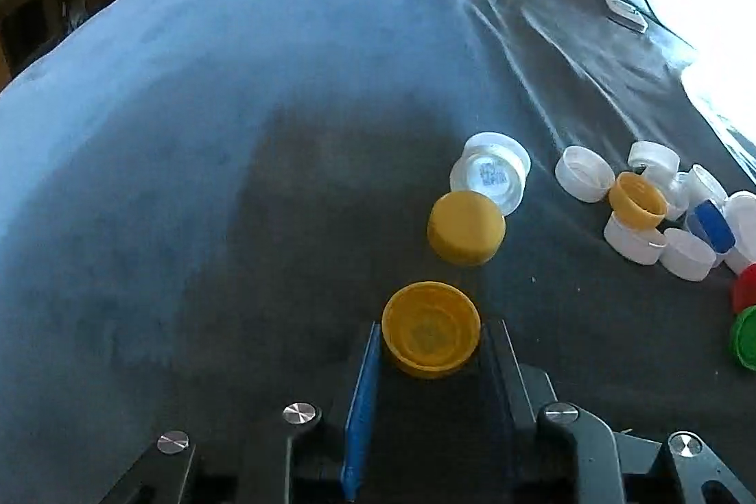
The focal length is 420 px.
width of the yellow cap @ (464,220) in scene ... 2.8 cm
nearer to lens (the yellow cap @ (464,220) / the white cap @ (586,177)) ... the yellow cap
